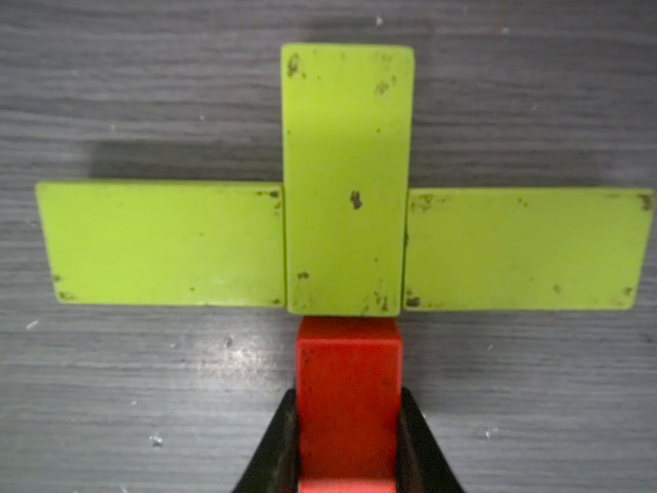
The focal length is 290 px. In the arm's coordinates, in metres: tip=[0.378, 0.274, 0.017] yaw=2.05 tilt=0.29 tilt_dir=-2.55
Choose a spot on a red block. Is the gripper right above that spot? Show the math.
Red block: pixel (349, 370)
Where the gripper would land: (352, 402)
Offset right in the image: about -0.001 m
Offset up in the image: about 0.021 m
Image right, in the arm's axes = (cos(yaw), sin(yaw)) = (cos(2.05), sin(2.05)) = (-0.461, 0.887)
Image up, in the arm's axes = (-sin(yaw), cos(yaw)) = (-0.887, -0.461)
Move = offset right * image right + offset up * image up = -0.001 * (-0.461, 0.887) + 0.021 * (-0.887, -0.461) = (-0.018, -0.011) m
Goal = tip + move = (0.378, 0.274) + (-0.018, -0.011) = (0.360, 0.263) m
Distance to move = sqrt((-0.018)^2 + (-0.011)^2) = 0.021 m
Lined up (within 0.02 m)? 0.021 >= 0.02, so no
